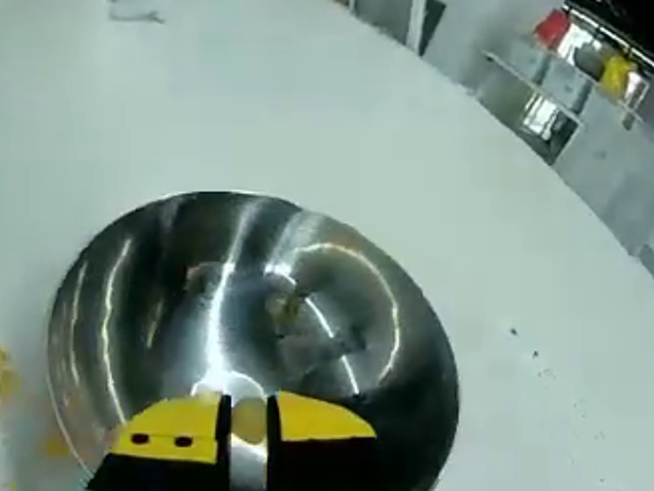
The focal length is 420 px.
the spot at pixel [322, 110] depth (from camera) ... 0.603 m.
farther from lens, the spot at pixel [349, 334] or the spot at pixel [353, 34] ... The spot at pixel [353, 34].
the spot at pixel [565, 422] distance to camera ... 0.342 m.
